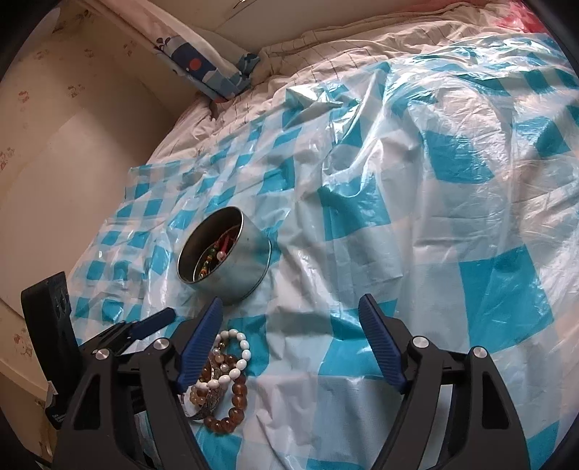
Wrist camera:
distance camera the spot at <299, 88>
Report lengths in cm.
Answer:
40 centimeters
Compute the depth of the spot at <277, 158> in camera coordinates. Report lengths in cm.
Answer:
33 centimeters
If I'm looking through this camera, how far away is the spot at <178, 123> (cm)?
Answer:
75 centimeters
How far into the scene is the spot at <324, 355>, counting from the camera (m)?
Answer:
0.13 meters
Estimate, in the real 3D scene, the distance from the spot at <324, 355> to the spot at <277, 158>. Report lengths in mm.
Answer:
284 millimeters
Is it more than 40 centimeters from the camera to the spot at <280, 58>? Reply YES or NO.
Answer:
YES
